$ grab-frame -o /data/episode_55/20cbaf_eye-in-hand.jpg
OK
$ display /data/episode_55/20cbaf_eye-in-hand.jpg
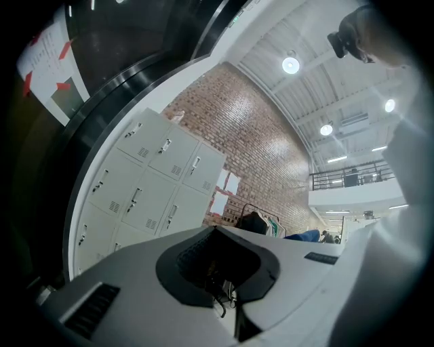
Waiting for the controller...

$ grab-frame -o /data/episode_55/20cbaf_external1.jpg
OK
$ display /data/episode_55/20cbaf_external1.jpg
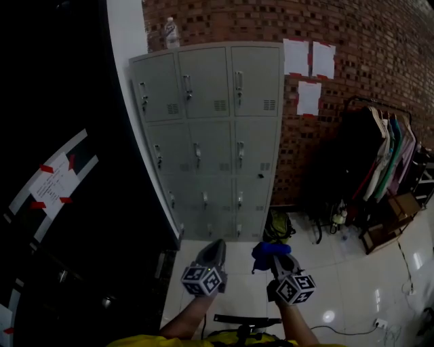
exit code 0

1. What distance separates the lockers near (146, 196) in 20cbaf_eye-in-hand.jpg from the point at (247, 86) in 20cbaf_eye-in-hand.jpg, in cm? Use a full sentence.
distance from the lockers near (146, 196) in 20cbaf_eye-in-hand.jpg to the point at (247, 86) in 20cbaf_eye-in-hand.jpg is roughly 357 centimetres
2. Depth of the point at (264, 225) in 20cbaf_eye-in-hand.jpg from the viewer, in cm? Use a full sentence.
Seen from the camera, the point at (264, 225) in 20cbaf_eye-in-hand.jpg lies at a depth of 116 centimetres.
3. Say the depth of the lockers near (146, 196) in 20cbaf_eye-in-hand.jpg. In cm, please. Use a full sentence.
From where the picture was taken, the lockers near (146, 196) in 20cbaf_eye-in-hand.jpg is about 63 centimetres away.
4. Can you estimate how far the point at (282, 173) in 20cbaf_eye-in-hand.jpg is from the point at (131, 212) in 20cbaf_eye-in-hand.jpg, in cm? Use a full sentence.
The point at (131, 212) in 20cbaf_eye-in-hand.jpg and the point at (282, 173) in 20cbaf_eye-in-hand.jpg are 293 centimetres apart.
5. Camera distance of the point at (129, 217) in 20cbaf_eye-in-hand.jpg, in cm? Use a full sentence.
The distance between the camera and the point at (129, 217) in 20cbaf_eye-in-hand.jpg comes out to 55 centimetres.
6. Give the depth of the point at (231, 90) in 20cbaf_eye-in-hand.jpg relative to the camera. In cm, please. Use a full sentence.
The range from the camera to the point at (231, 90) in 20cbaf_eye-in-hand.jpg is 200 centimetres.
